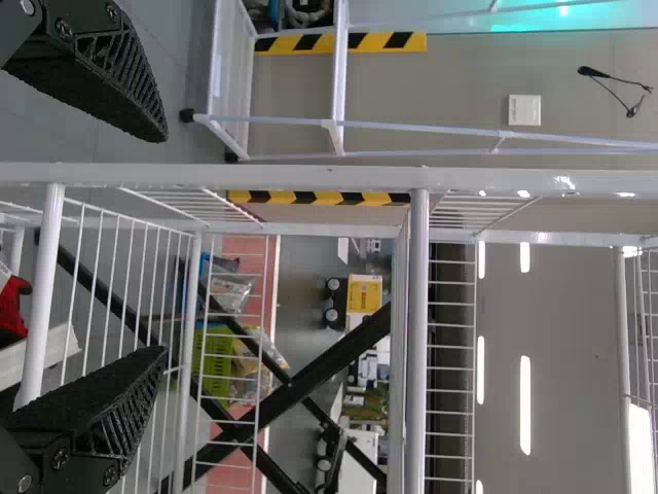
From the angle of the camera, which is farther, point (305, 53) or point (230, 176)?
point (305, 53)

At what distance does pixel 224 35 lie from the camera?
150.3 centimetres

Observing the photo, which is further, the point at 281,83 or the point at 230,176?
the point at 281,83

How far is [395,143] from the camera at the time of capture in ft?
5.20

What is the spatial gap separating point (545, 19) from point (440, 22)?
0.41m

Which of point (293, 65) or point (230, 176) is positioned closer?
point (230, 176)

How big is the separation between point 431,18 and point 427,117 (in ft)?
1.42

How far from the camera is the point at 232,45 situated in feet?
5.17

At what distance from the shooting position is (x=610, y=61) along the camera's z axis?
152.3 cm

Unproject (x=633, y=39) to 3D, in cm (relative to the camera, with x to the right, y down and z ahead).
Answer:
(116.3, -77.4, 152.4)

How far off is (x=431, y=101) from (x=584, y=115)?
569 millimetres

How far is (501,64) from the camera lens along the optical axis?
1580 millimetres

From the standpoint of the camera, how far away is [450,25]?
163.6 cm

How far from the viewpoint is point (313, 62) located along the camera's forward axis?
5.545 ft

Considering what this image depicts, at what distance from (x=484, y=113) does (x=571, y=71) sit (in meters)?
0.36

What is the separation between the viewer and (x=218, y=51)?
145.4 centimetres

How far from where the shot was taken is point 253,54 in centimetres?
172.9

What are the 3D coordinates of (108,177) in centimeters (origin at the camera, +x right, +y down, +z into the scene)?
(-16.1, -4.8, 29.4)

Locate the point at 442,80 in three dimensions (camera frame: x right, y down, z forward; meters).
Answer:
(0.455, -0.646, 1.601)

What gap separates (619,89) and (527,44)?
0.38 metres

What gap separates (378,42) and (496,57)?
1.546 ft
